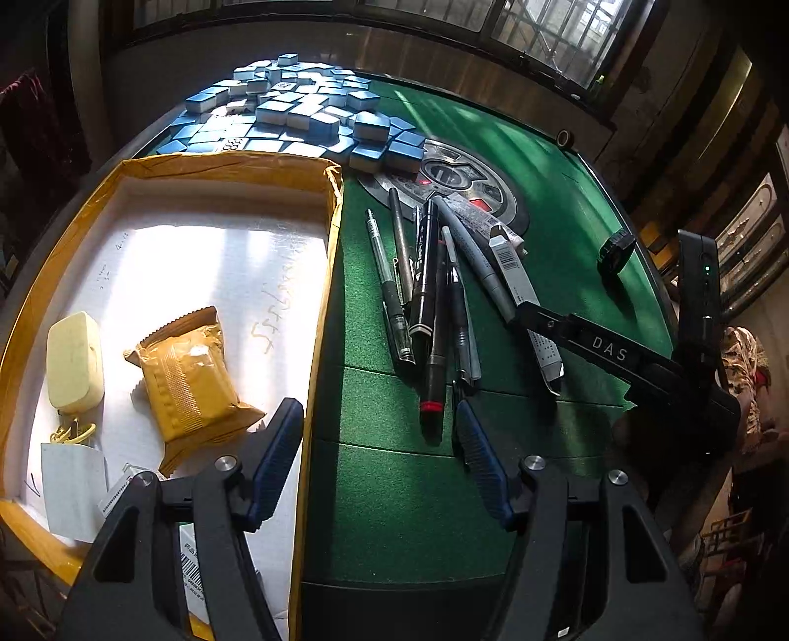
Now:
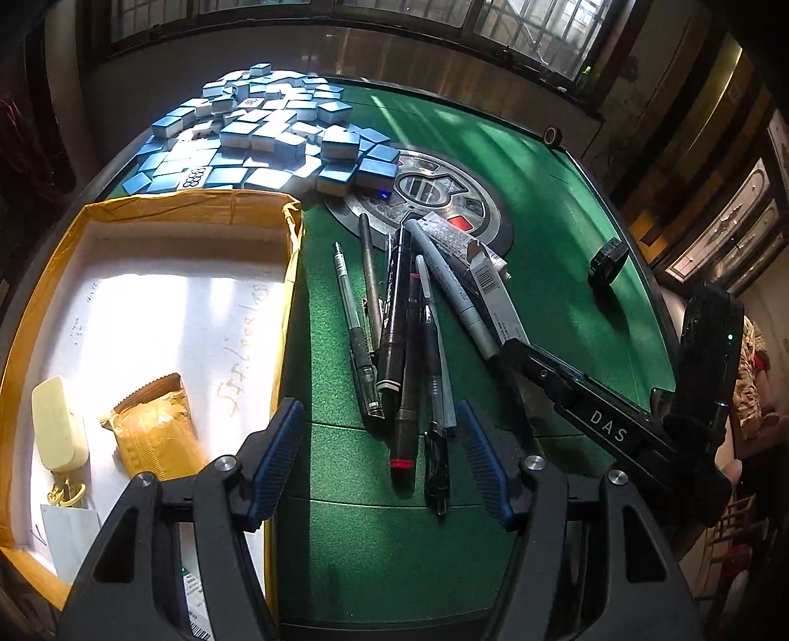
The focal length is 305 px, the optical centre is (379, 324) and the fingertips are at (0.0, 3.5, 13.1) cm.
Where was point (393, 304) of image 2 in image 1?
[424, 261]
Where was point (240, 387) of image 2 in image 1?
[276, 327]
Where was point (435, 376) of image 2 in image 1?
[462, 328]
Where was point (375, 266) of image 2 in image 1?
[404, 232]
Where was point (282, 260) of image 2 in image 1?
[321, 219]
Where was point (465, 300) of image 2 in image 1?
[488, 267]
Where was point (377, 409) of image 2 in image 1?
[409, 354]
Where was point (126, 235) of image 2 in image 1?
[162, 192]
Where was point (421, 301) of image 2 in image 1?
[448, 265]
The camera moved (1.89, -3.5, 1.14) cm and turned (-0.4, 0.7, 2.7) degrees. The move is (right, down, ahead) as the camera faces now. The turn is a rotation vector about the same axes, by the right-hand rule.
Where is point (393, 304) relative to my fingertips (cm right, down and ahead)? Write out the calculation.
Match in image 1: (424, 261)
Lens distortion: small
Without the rotation = (424, 261) rotated by (0.4, -0.7, -2.7) degrees = (417, 257)
Shift in y = 257 − 304 = -47 px
Pixels from centre = 257 − 324 = -67 px
Depth = (focal length × move down − pixels from centre × move ahead) / shift = (305 × (-3.5) − (-67) × 1.14) / (-47) = (-1067.5 − (-76.38)) / (-47) = -991.12 / (-47) = 21.1 cm
Right of the camera = (x − centre x) × depth / focal length = (393 − 379) × 21.1 / 305 = 1.0 cm
Down from the camera = (y − centre y) × depth / focal length = (304 − 324) × 21.1 / 305 = -1.4 cm
Offset = (right, down, depth) − fingertips = (1.0, -1.4, 21.1) − (0.0, 3.5, 13.1) = (1.0, -4.9, 8.0) cm
Between the fingers? no
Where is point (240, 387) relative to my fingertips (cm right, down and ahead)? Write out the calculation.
Match in image 1: (276, 327)
Lens distortion: too large to triangulate
Depth by eye ≈ 17.1 cm
Right of the camera ≈ -8.6 cm
Down from the camera ≈ 3.9 cm
Offset = (right, down, depth) − fingertips = (-8.6, 3.9, 17.1) − (0.0, 3.5, 13.1) = (-8.6, 0.4, 4.0) cm
Between the fingers? no
